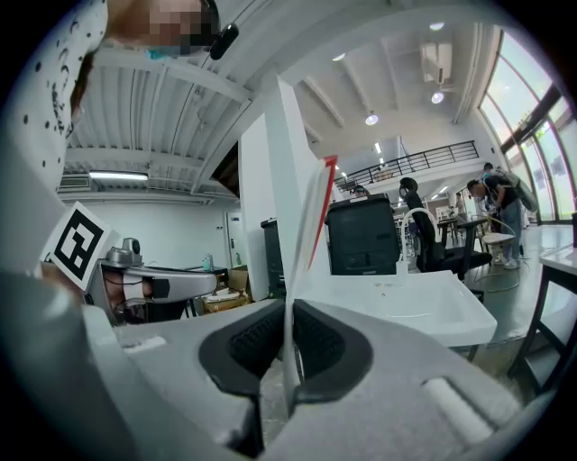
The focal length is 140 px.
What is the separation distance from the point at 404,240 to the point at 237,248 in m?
4.26

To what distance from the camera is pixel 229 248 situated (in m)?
3.99

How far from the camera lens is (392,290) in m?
0.51

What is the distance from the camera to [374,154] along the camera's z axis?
15.461ft

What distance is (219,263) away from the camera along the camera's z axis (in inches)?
147.50

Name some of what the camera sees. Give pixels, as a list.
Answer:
- railed gallery [416,162]

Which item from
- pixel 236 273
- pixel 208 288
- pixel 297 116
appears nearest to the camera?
pixel 208 288

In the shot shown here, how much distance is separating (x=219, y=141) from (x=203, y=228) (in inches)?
108.09

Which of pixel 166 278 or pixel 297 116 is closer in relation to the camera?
pixel 166 278

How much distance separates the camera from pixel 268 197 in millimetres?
1776

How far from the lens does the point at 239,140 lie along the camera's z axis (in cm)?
166.1

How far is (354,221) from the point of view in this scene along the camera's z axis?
0.96 meters

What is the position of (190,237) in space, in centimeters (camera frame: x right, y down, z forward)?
(-275.4, 19.8, 330.4)

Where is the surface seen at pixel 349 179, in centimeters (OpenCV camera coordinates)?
(259.3, -220.3, 545.4)

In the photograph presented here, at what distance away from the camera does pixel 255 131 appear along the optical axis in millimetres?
1787

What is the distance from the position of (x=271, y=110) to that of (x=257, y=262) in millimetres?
1487

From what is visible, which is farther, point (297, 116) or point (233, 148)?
point (233, 148)

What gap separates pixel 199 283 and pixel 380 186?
5827mm
